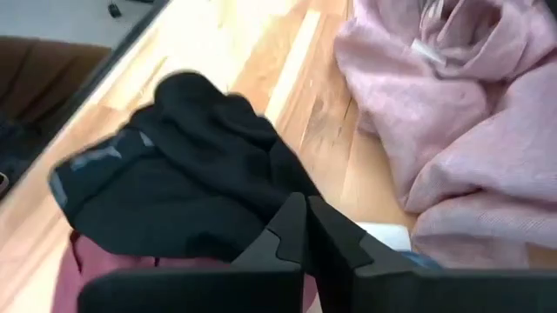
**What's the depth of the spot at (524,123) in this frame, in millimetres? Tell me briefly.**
164 millimeters from the camera.

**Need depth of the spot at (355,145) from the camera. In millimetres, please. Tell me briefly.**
Looks like 256 millimeters.

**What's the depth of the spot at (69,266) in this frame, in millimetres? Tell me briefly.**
Its depth is about 190 millimeters.

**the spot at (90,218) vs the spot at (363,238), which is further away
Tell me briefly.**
The spot at (90,218), it's more distant.

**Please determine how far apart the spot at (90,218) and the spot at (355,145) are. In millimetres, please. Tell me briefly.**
About 206 millimeters, straight-line.

